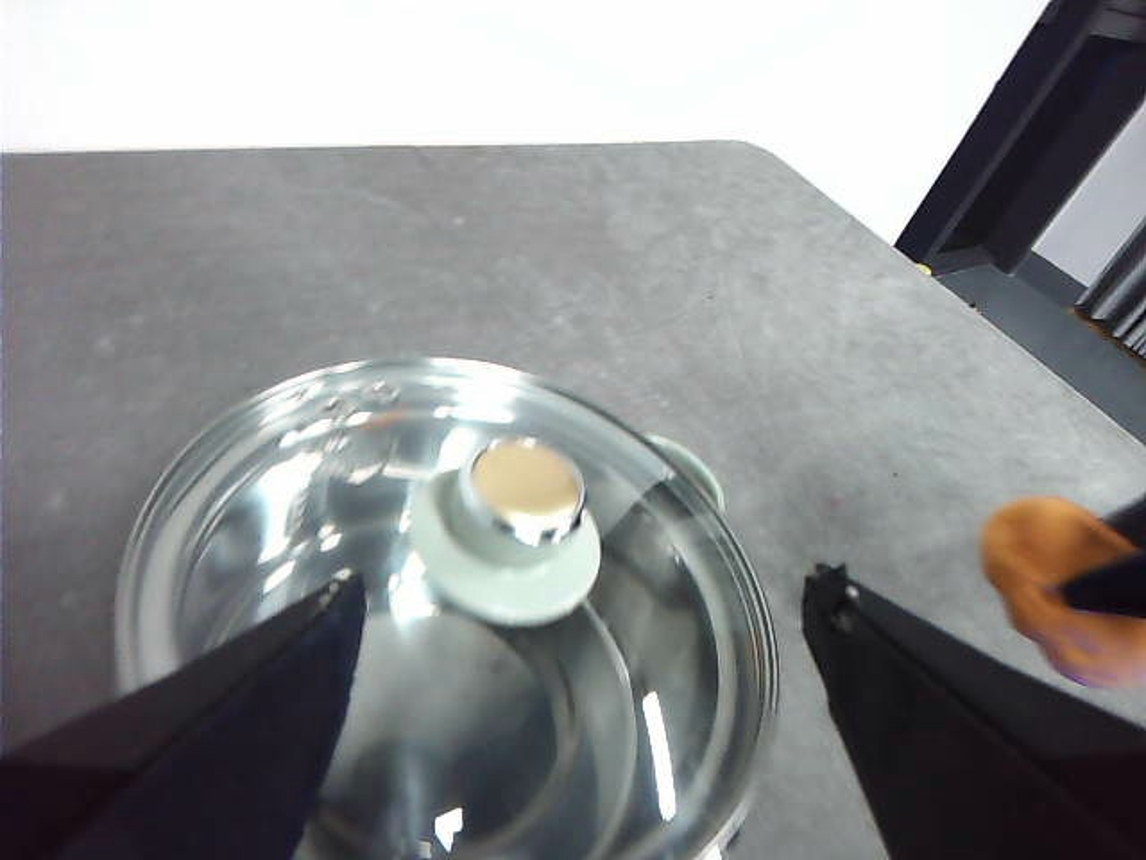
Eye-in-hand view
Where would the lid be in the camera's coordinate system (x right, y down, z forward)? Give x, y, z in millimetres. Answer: (-45, 53, 267)
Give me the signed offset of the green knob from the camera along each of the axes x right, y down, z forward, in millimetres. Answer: (-21, 26, 263)
